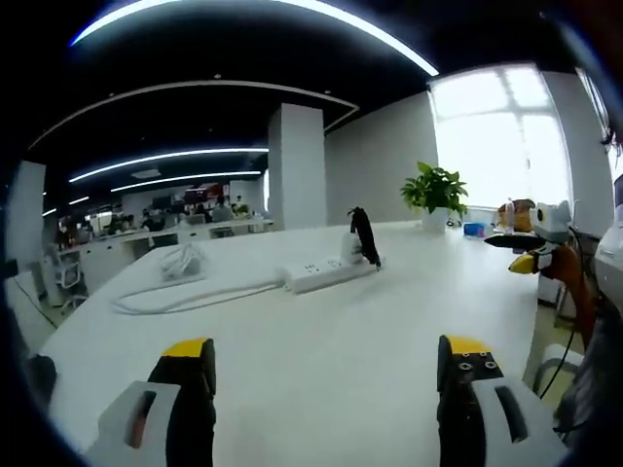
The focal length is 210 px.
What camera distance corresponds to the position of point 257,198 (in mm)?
5266

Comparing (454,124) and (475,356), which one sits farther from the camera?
(454,124)

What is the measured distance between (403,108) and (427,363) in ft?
10.201

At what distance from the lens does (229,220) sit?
13.043ft

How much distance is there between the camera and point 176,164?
161.61 inches

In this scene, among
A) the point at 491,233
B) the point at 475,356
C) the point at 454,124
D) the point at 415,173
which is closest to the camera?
the point at 475,356

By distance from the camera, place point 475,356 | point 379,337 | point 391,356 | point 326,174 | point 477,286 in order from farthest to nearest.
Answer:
point 326,174 → point 477,286 → point 379,337 → point 391,356 → point 475,356

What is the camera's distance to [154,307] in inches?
8.90

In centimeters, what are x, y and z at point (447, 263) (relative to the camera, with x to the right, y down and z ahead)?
(28.9, 4.0, 40.9)

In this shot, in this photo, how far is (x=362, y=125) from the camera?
9.700 ft

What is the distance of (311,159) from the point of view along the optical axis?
2887mm

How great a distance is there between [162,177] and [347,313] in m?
5.930

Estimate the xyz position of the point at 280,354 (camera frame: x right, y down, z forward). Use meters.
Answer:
(-0.037, 0.099, 0.166)

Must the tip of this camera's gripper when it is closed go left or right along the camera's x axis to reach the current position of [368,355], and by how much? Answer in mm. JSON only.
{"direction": "right", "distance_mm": 44}

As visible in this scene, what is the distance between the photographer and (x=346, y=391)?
0.396 ft

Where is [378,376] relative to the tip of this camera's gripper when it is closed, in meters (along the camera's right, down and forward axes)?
(0.047, 0.051, 0.009)

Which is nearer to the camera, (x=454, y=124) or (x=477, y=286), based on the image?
(x=477, y=286)

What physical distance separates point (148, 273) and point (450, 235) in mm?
1083

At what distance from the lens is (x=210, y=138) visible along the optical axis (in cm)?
340.5

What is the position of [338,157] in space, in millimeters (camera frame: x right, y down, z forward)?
(317, -1663, 3611)

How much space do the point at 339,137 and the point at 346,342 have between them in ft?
12.975

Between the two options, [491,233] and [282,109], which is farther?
[282,109]

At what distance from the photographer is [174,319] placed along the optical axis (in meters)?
0.207

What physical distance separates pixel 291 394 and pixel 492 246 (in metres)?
0.748

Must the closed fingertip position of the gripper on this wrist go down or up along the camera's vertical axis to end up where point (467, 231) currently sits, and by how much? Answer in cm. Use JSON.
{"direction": "up", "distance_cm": 12.1}

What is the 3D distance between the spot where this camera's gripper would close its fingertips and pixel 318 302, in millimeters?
152

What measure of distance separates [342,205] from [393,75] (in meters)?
2.435
